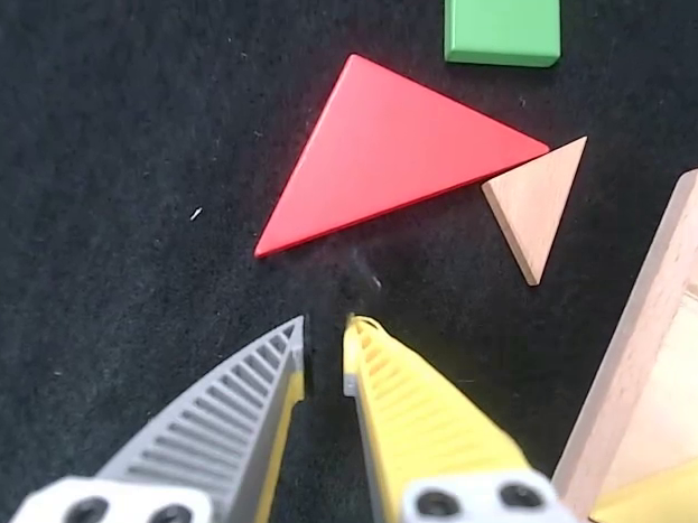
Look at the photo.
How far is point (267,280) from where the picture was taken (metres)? 0.152 metres
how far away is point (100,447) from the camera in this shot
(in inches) 5.7 inches
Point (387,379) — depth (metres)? 0.110 metres
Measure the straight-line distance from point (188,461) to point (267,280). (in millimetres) 73 millimetres
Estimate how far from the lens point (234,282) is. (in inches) 5.9 inches
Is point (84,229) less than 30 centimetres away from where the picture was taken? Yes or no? yes
